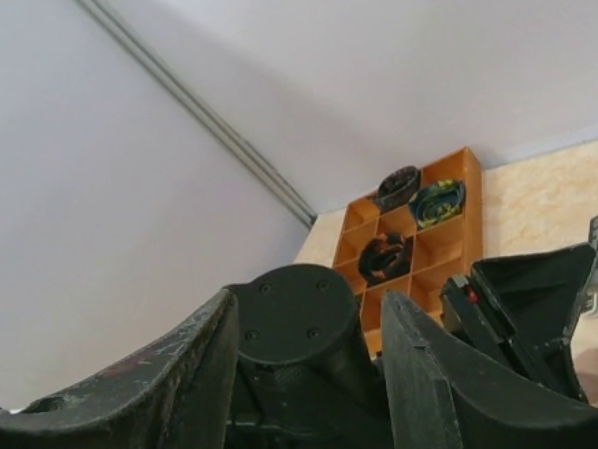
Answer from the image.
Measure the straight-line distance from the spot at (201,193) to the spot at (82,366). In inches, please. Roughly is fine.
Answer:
16
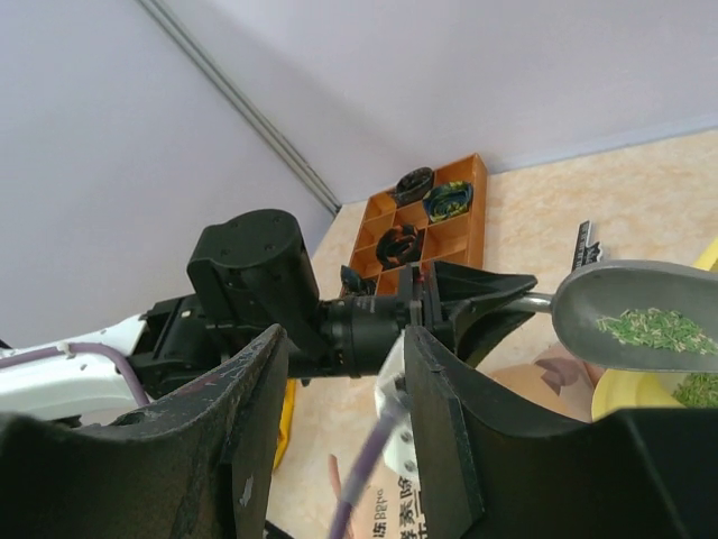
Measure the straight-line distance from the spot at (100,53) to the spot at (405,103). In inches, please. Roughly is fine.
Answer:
23
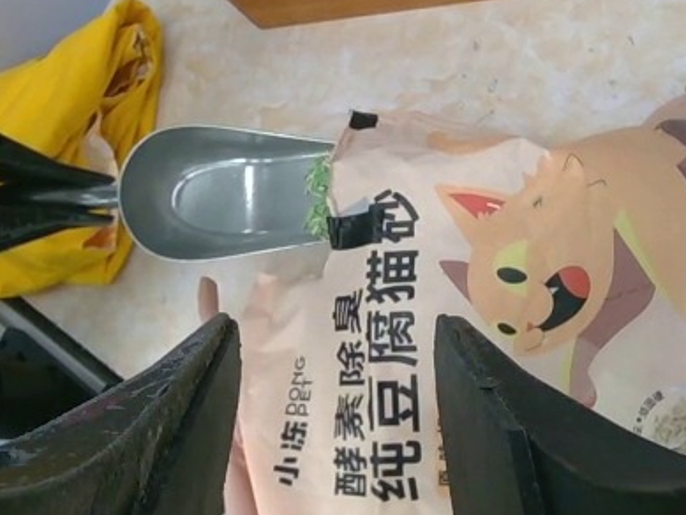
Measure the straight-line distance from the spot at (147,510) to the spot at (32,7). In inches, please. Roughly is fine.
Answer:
33
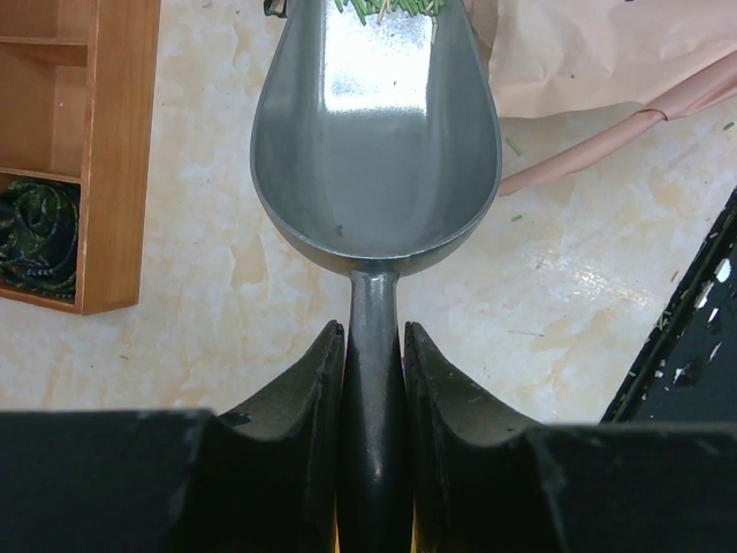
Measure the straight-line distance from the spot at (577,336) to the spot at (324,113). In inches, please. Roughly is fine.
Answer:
7
